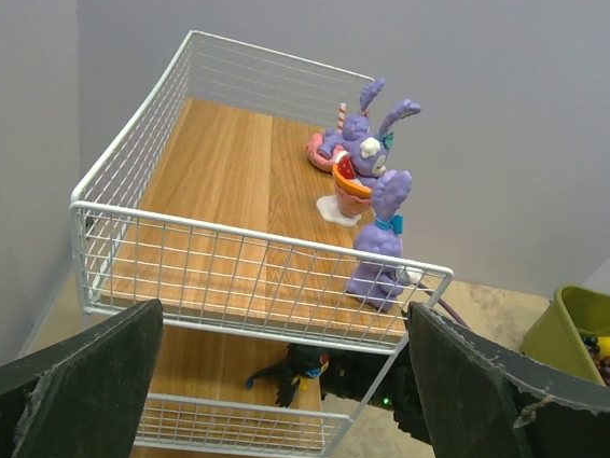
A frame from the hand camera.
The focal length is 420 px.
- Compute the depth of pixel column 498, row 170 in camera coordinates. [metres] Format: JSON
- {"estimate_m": 0.838}
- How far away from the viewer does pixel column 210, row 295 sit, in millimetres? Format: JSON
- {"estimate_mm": 254}
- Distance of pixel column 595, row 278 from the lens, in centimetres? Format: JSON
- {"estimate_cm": 104.2}
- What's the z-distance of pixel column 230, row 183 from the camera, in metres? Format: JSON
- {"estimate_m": 0.350}
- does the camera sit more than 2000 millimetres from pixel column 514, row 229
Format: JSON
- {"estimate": false}
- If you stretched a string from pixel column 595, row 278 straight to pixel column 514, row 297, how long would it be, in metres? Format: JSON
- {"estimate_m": 0.208}
